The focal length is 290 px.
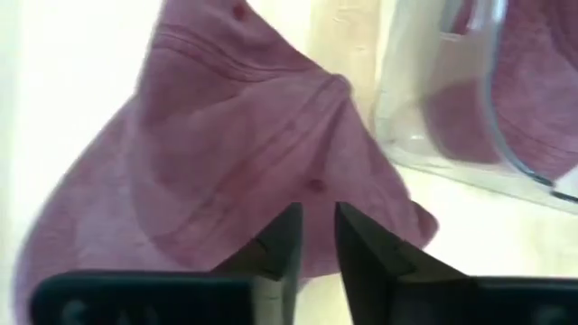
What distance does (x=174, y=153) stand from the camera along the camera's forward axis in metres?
0.17

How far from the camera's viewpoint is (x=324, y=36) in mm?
194

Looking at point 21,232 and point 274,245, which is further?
point 21,232

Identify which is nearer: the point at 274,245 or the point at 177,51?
the point at 274,245

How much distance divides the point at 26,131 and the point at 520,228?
13.17 inches

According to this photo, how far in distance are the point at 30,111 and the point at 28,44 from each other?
0.125 ft

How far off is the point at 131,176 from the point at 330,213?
0.394 ft

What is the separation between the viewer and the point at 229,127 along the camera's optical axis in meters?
0.18

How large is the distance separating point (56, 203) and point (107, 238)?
35mm

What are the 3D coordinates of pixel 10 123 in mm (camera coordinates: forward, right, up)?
(164, -159, 24)

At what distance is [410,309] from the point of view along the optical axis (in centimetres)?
5.1

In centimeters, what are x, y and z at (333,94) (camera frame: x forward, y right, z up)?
(18.8, 2.7, 4.6)

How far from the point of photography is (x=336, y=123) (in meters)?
0.18

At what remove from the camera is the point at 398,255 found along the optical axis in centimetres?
6.5

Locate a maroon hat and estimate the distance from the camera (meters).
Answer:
(235, 153), 0.178 meters

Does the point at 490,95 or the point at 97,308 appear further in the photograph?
the point at 490,95

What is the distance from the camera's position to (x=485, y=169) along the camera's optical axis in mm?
208

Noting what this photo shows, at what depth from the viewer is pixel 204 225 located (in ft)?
0.57
